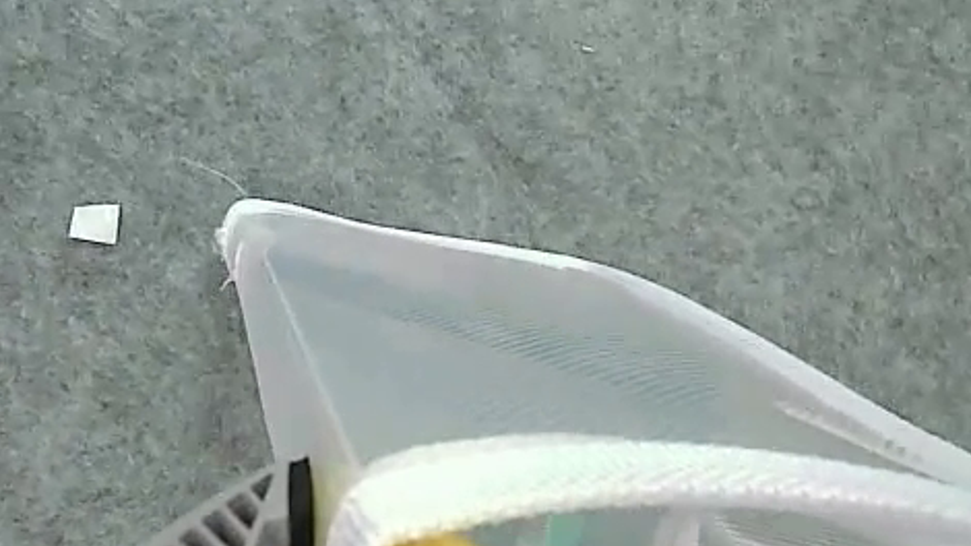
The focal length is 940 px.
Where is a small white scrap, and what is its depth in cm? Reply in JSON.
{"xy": [94, 224], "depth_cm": 29.8}
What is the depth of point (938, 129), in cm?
36.8
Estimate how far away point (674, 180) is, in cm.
34.2
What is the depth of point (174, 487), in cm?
29.2
